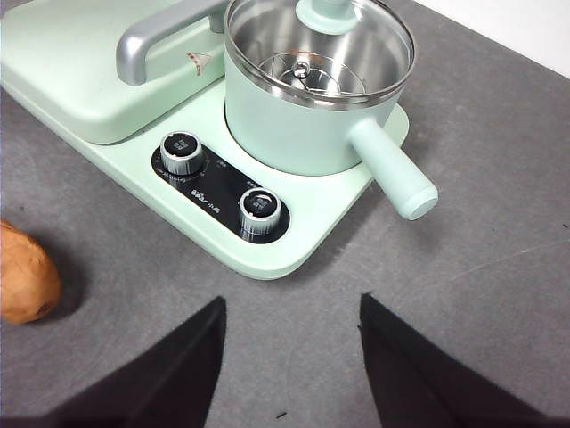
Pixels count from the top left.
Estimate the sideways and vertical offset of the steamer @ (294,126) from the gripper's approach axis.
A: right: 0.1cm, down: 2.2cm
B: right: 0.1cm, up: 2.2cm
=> B
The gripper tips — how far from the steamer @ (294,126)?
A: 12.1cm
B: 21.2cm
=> B
